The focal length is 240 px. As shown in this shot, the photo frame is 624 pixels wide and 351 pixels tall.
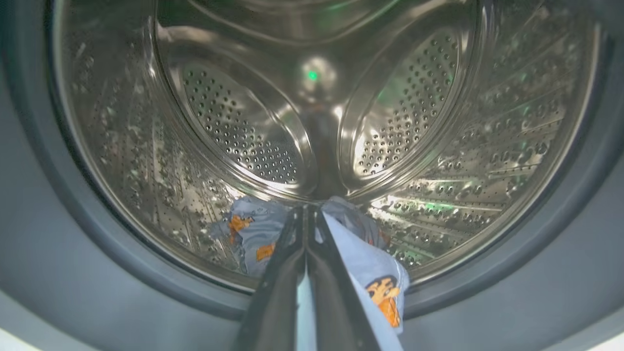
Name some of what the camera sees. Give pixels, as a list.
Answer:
- grey gasket [49,234]

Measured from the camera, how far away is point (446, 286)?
18.2 centimetres
